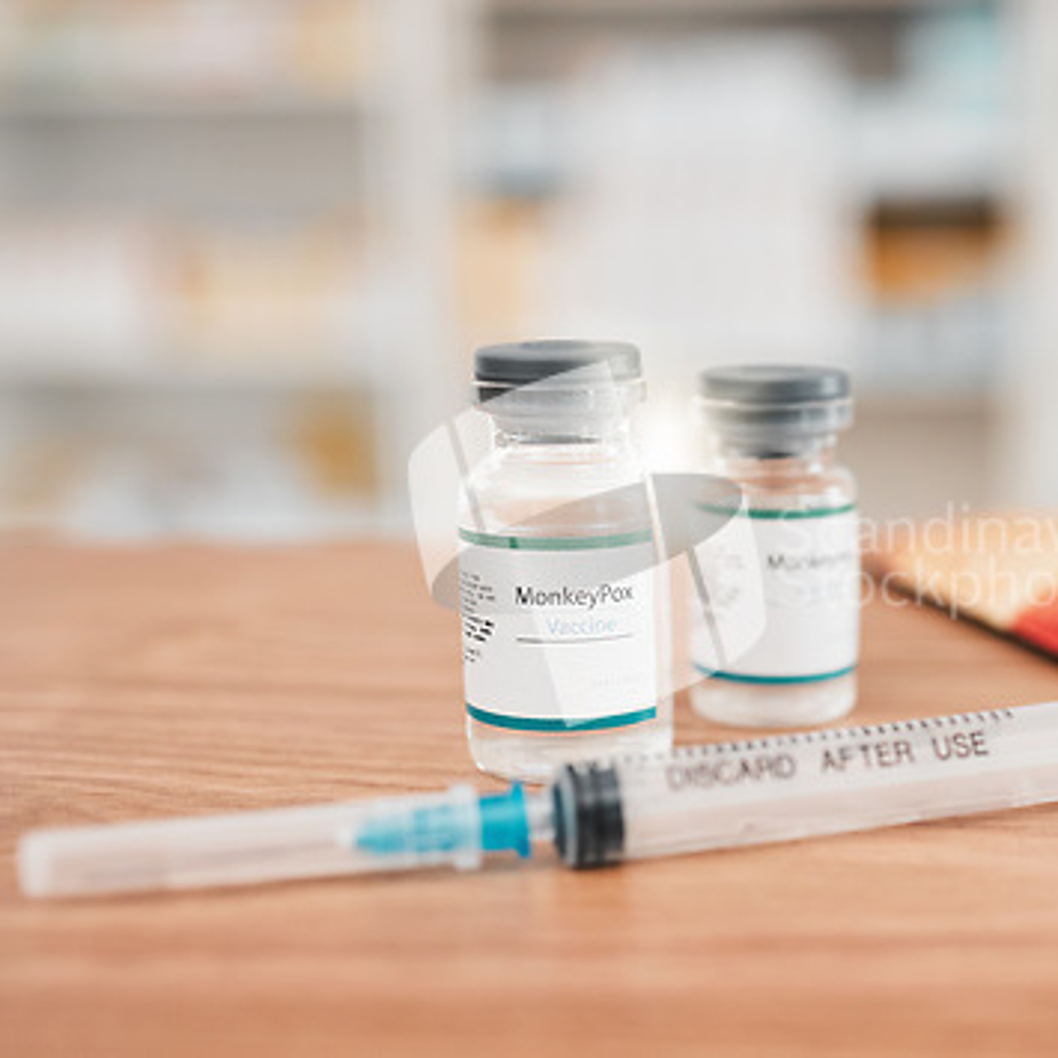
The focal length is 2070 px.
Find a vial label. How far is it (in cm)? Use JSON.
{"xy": [558, 630], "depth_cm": 23.9}
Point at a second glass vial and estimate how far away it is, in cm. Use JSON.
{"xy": [779, 552], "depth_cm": 26.1}
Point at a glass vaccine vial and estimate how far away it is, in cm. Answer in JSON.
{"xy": [561, 564], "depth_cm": 23.7}
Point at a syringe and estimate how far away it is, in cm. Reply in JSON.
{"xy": [692, 797], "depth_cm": 23.1}
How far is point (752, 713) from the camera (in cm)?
26.9
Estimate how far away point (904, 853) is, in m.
0.228
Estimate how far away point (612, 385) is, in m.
0.242
